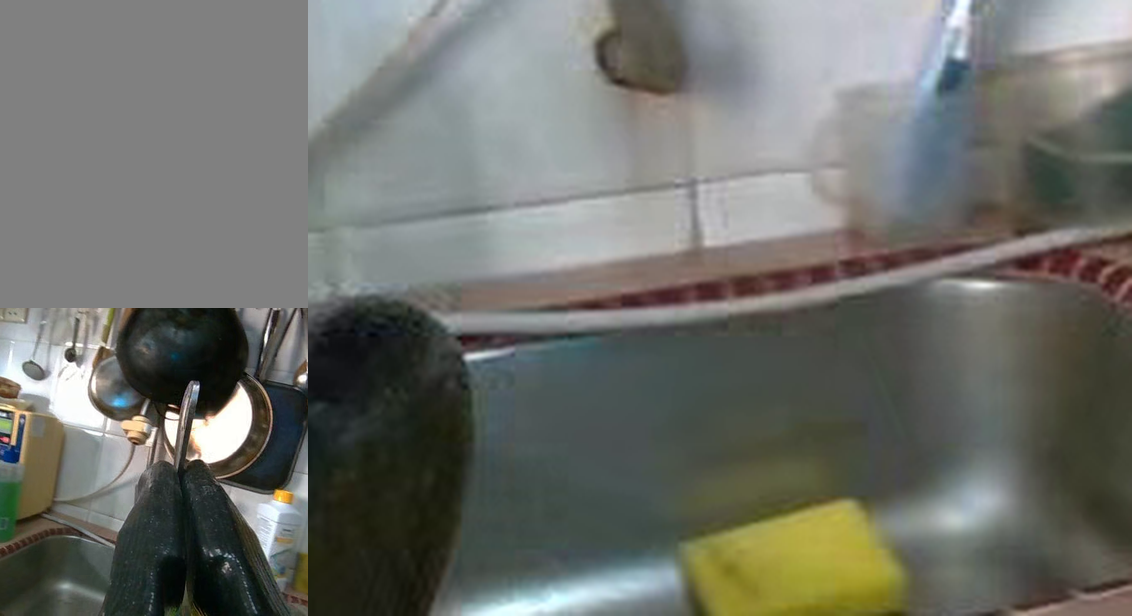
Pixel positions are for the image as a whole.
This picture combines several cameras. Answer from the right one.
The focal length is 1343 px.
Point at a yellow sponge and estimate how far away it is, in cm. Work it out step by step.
Pixel: (796, 568)
Endpoints: (698, 602), (891, 554)
Apparent size = √((891 − 698)² + (602 − 554)²) = 199 px
Actual size ≈ 9.7 cm
Distance = focal length × actual size ÷ apparent size = 1343 × 9.7 ÷ 199 = 65.5 cm
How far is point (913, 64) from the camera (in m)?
0.74
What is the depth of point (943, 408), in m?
0.69
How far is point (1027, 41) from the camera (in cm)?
76.3
